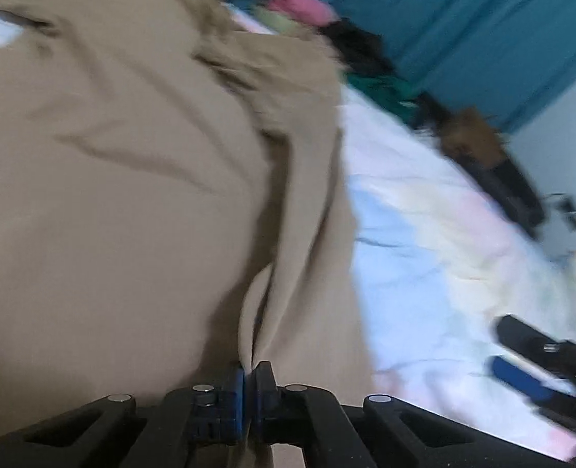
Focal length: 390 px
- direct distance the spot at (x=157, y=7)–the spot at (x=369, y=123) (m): 0.372
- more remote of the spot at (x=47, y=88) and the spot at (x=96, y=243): spot at (x=47, y=88)
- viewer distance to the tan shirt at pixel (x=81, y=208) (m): 0.185
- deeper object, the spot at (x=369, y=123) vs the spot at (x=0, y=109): spot at (x=369, y=123)
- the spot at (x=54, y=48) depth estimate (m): 0.233
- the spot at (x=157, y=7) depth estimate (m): 0.389
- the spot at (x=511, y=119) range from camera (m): 1.880
